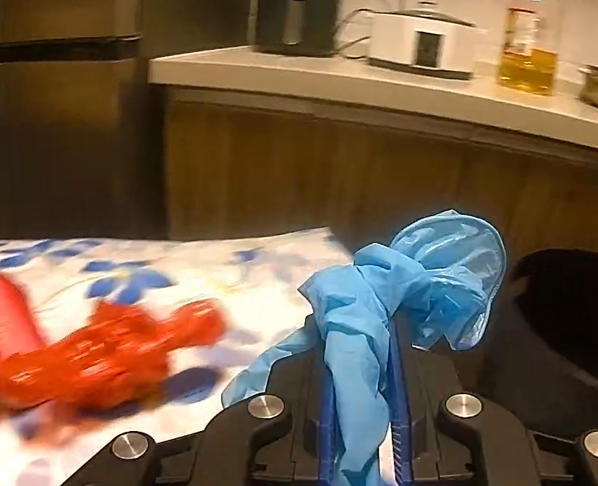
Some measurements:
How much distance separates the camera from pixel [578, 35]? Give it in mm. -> 1050 millimetres
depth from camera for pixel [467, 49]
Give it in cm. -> 94.2 centimetres
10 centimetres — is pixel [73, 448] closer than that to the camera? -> no
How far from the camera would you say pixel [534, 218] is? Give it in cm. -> 80.0 centimetres
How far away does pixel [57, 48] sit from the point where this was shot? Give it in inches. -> 28.9 inches
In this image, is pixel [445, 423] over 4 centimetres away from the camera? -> yes
